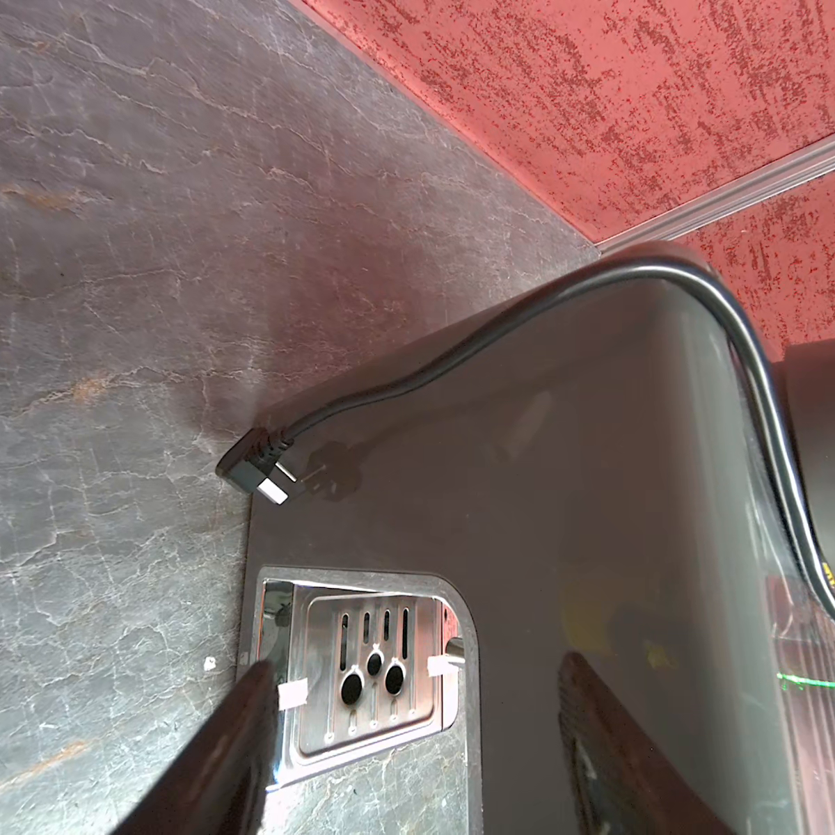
The off-center distance of the drip tray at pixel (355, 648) from the gripper centerline is 4.0 cm left.
From the viewpoint of this photo, the drip tray is 30.6 cm away.
